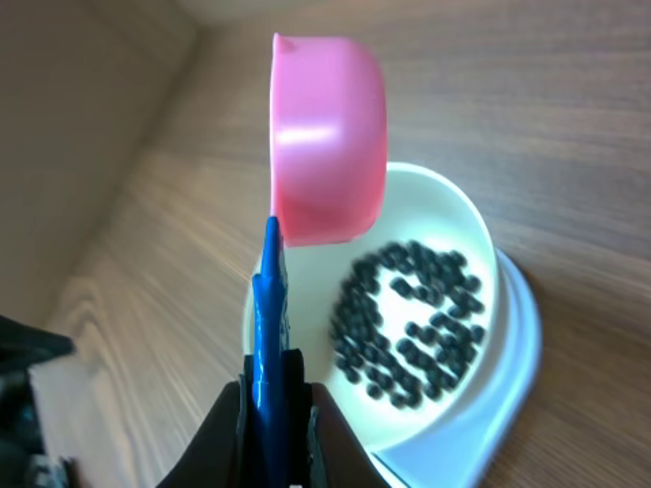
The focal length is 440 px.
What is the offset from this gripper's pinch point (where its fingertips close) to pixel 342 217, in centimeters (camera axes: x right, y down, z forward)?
(1.5, -4.3, 4.0)

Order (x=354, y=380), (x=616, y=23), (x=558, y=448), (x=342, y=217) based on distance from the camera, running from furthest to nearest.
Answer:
1. (x=616, y=23)
2. (x=354, y=380)
3. (x=558, y=448)
4. (x=342, y=217)

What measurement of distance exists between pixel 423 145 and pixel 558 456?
0.827ft

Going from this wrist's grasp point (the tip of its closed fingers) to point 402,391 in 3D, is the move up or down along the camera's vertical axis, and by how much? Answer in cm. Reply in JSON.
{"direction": "down", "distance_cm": 5.7}

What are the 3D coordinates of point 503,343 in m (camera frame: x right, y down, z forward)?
(0.096, 0.054, 0.249)

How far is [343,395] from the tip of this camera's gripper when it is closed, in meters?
0.21

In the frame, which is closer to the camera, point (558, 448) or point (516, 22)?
point (558, 448)

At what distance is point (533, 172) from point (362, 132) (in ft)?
0.80

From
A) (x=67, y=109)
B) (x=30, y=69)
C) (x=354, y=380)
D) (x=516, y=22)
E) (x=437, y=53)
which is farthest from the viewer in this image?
(x=67, y=109)

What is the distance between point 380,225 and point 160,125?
0.68 meters

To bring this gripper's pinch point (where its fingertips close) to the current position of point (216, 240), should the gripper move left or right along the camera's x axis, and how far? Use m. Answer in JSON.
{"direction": "left", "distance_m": 0.131}

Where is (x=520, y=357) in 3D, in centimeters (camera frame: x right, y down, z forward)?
(11.0, 6.5, 26.3)

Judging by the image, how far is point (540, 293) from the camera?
0.956 ft

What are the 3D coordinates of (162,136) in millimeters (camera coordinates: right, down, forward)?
(-317, -209, 821)

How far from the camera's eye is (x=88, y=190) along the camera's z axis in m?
0.85

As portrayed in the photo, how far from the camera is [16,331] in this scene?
0.27m

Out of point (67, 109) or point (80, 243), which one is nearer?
point (67, 109)

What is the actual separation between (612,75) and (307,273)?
248mm

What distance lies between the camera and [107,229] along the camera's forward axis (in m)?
0.82

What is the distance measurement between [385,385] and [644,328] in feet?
0.47

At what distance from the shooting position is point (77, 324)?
0.76 m

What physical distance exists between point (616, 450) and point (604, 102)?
0.710ft

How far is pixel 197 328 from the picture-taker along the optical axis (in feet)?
1.67

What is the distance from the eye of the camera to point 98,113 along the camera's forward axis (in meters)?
0.82

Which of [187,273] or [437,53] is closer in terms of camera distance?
[437,53]

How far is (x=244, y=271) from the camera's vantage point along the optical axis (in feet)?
1.62

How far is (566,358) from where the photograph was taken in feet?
0.88
